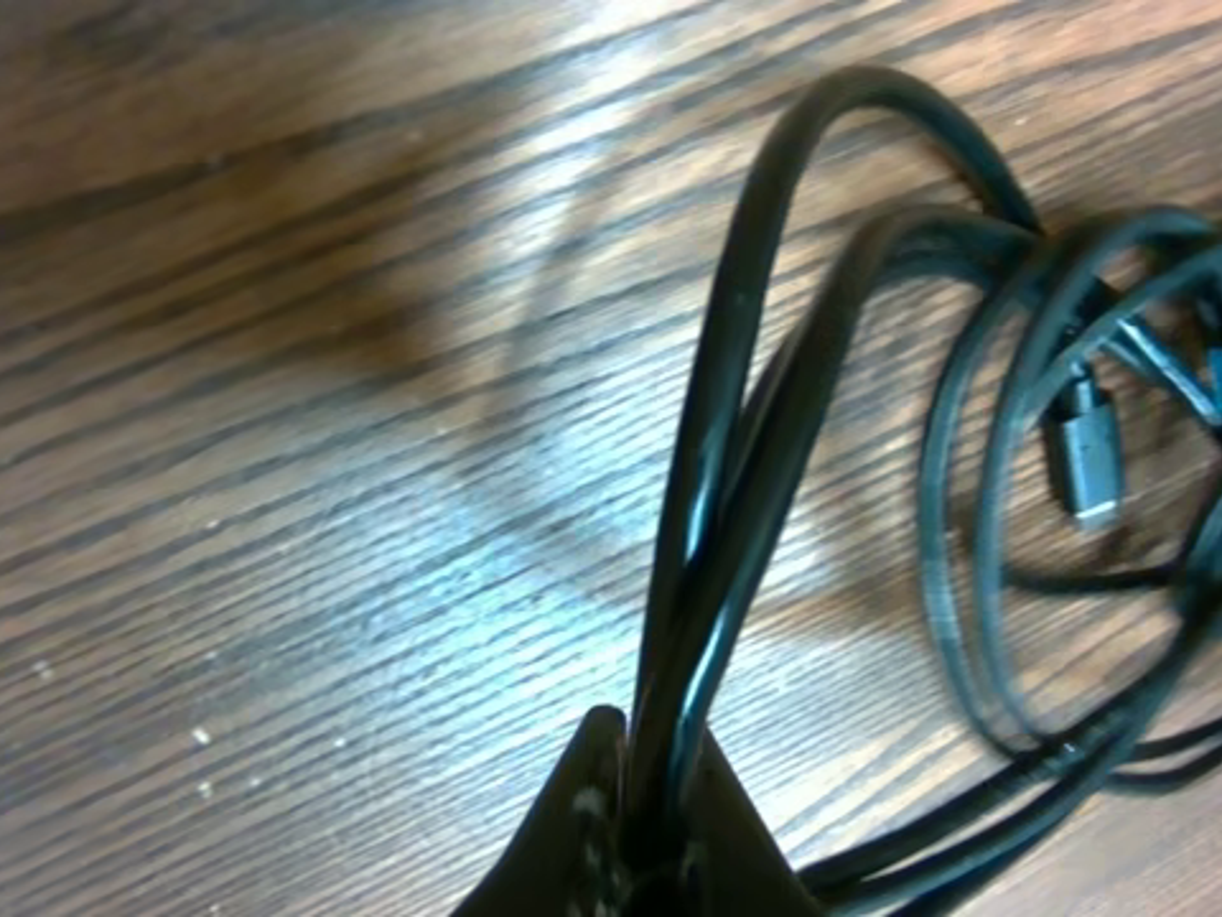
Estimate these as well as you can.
- What's the actual width across the small plug seen at (1078, 421)? Report lengths in centimeters.
- Just about 1.3 centimetres.
- I'd like the distance from the camera to the small plug seen at (1078, 421). Report lengths in centimeters.
- The small plug seen at (1078, 421) sits about 14.6 centimetres away.
